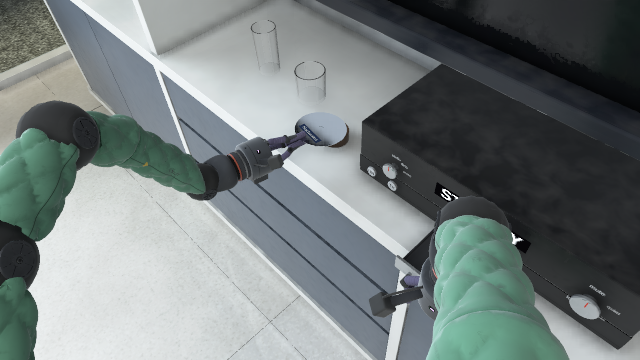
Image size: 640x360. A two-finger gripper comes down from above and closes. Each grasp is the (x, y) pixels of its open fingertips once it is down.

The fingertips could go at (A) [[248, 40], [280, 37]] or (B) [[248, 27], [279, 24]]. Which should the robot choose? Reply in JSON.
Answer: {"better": "A", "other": "misses"}

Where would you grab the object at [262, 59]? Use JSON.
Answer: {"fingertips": [[249, 39], [280, 35]]}

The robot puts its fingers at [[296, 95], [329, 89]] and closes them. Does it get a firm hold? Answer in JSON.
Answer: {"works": false, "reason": "slips"}

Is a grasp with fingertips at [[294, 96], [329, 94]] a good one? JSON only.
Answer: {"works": false, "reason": "misses"}

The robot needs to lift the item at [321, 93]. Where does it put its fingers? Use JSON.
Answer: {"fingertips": [[295, 88], [328, 84]]}

